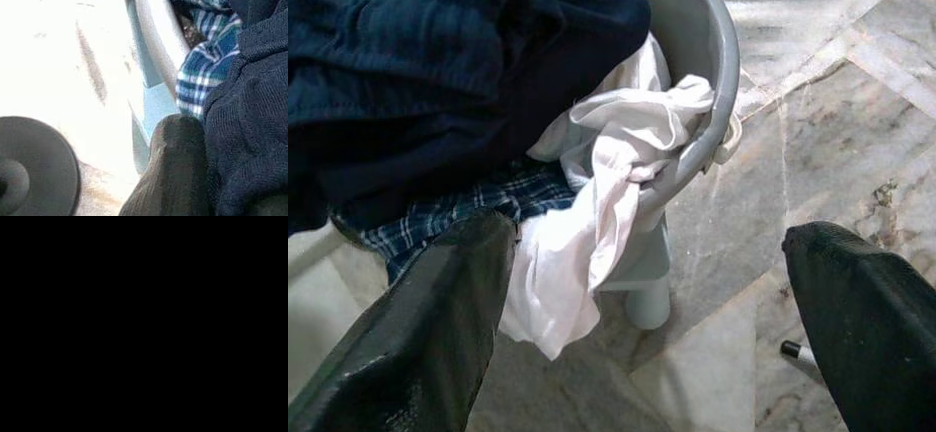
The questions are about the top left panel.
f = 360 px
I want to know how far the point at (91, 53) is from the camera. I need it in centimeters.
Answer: It's about 83.3 cm away.
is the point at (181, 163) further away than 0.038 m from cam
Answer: Yep.
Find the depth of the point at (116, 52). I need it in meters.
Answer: The depth is 0.829 m.
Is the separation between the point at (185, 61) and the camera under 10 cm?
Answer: Nope.
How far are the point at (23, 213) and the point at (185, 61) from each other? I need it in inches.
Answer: Just about 24.9 in.
